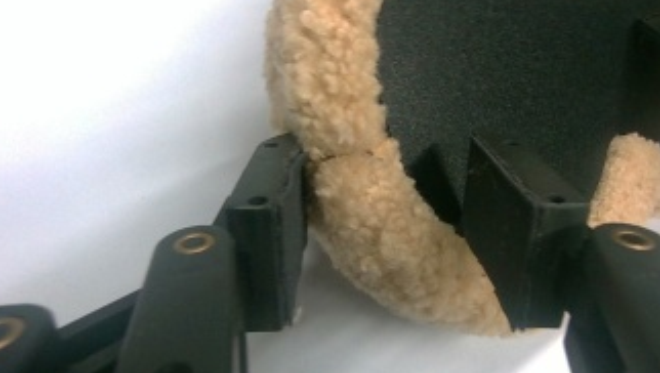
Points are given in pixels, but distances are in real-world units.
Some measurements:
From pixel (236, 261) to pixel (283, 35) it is 2.0 inches.
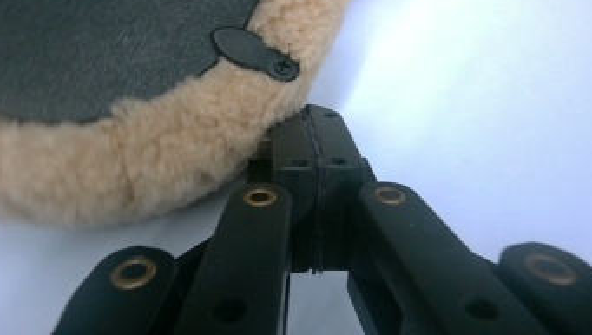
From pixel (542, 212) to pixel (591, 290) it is 3.4 inches.
